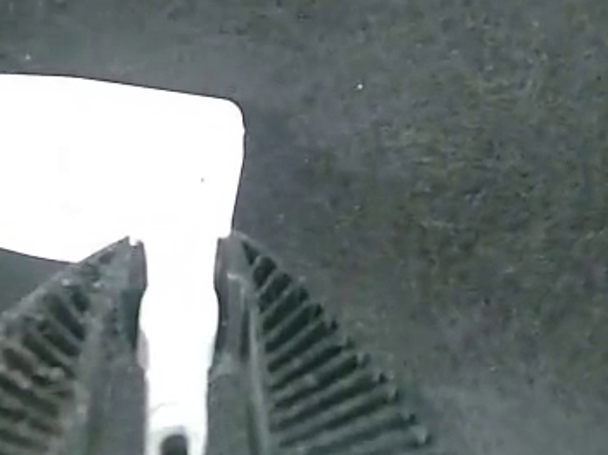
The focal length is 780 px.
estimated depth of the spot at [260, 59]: 5.6 inches
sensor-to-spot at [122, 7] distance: 5.4 inches
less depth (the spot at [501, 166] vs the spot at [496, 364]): the spot at [501, 166]
